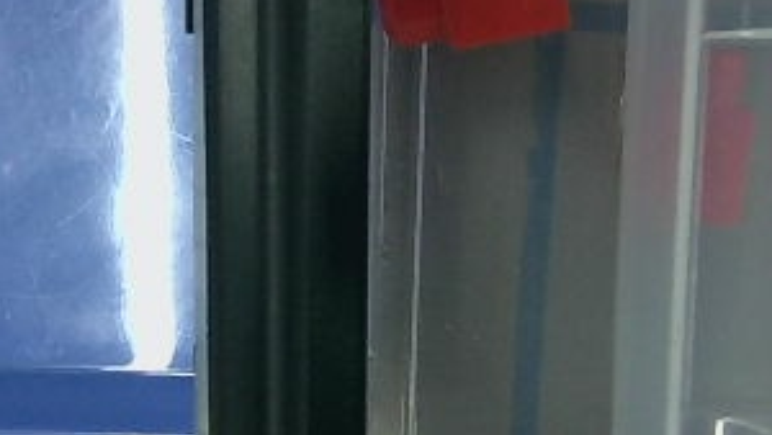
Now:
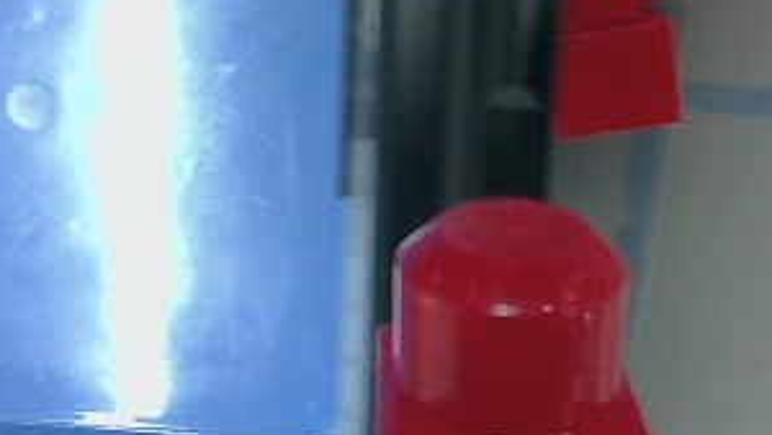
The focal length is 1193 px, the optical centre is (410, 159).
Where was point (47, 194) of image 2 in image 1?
out of view
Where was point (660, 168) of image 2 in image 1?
[567, 94]
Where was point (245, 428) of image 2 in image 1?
[180, 368]
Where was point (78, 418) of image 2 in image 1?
[16, 358]
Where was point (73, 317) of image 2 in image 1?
[10, 262]
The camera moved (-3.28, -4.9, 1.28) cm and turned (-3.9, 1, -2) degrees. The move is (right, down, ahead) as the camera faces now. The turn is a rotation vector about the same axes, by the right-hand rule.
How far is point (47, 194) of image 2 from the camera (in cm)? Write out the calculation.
In image 1: out of view, so can't triangulate
Depth by eye ~ 37.9 cm
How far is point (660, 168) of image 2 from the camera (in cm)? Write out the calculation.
In image 1: (567, 94)
Lens distortion: small
Corrected for the turn = (567, 94) rotated by (3.9, -1, 2) degrees = (550, 18)
Shift in y = 18 - 168 = -150 px
Pixels from centre = 18 - 159 = -141 px
Depth = (focal length * move down - pixels from centre * move ahead) / shift = (1193 * (-4.9) - (-141) * 1.28) / (-150) = (-5845.7 - (-180.48)) / (-150) = -5665.22 / (-150) = 37.8 cm
